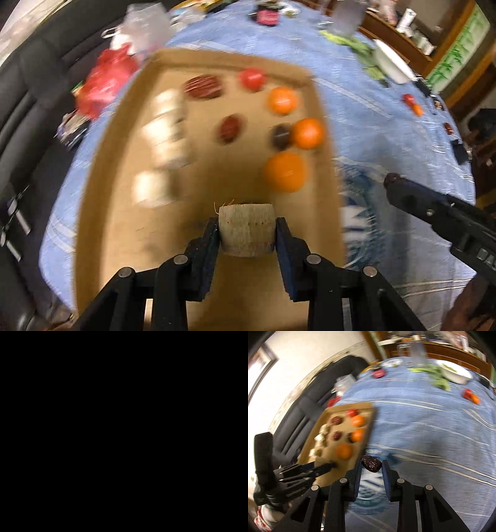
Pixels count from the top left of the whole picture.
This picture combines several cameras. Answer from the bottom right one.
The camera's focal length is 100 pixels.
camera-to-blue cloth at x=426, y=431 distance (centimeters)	18.1
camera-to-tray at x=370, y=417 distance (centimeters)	23.5
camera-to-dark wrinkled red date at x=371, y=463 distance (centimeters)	11.8
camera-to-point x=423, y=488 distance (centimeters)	6.5
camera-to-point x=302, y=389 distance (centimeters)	84.0
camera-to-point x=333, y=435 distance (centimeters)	26.2
